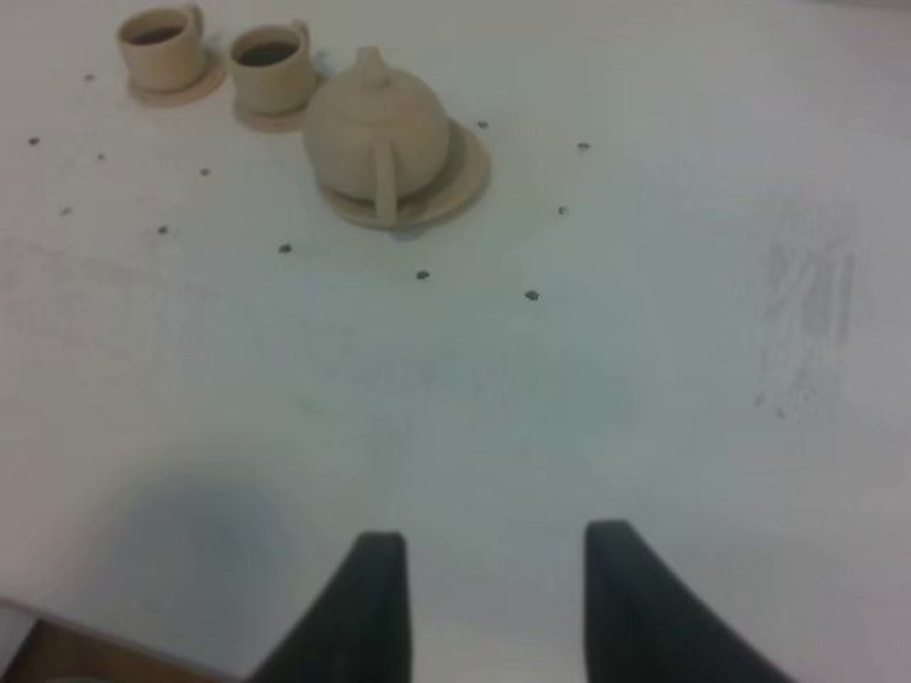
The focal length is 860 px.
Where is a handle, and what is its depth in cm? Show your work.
Position in the image: (387, 199)
Edge pixels: (384, 141), (387, 226)
Apparent size = √((387 − 384)² + (226 − 141)²) = 85 px
Actual size ≈ 5.0 cm
Distance from the camera = focal length × actual size / apparent size = 860 × 5.0 / 85 = 50.6 cm
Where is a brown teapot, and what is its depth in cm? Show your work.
Position in the image: (375, 124)
Edge pixels: (321, 89), (429, 182)
Apparent size = √((429 − 321)² + (182 − 89)²) = 143 px
Actual size ≈ 8.4 cm
Distance from the camera = focal length × actual size / apparent size = 860 × 8.4 / 143 = 50.5 cm
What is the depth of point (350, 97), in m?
0.494
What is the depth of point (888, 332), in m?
0.444
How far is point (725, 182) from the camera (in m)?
0.527
